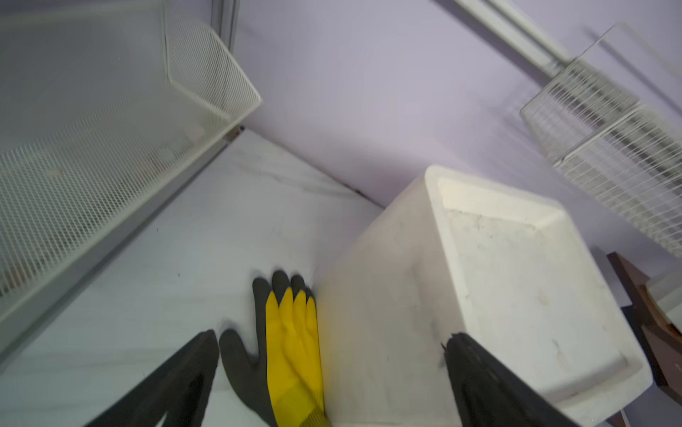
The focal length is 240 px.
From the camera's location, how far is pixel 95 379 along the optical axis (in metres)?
0.253

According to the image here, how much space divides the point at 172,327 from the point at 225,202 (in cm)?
20.1

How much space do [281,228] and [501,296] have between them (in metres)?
0.350

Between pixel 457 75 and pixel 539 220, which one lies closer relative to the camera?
pixel 539 220

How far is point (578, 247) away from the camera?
1.029ft

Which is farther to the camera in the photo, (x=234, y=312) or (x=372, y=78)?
(x=372, y=78)

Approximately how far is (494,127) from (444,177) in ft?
0.943

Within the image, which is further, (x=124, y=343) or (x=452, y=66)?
(x=452, y=66)

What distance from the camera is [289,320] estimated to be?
34.5 cm

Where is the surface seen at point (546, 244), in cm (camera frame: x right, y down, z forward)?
(28.6, 4.3, 32.3)

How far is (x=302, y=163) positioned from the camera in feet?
1.906

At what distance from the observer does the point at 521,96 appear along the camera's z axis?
1.251 feet

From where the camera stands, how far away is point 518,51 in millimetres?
329

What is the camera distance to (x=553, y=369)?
20.1 cm

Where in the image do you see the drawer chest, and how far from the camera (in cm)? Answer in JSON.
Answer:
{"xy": [480, 288], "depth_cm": 21.6}

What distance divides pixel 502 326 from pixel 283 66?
0.486 metres

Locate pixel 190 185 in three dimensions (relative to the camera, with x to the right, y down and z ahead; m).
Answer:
(-0.257, -0.041, 0.423)

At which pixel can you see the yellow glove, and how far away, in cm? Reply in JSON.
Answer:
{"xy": [291, 343], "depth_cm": 33.3}

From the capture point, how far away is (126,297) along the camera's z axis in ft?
0.990
